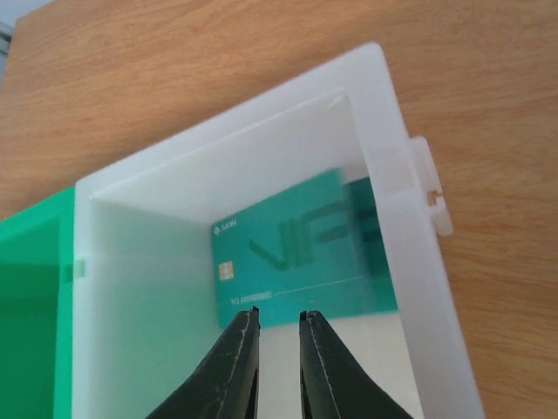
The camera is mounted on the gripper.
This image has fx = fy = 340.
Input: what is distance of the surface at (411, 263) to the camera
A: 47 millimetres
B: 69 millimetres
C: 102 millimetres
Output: B
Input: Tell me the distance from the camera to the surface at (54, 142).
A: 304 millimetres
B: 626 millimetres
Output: A
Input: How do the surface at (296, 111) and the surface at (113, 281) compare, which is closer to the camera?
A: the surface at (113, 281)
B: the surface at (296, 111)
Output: B
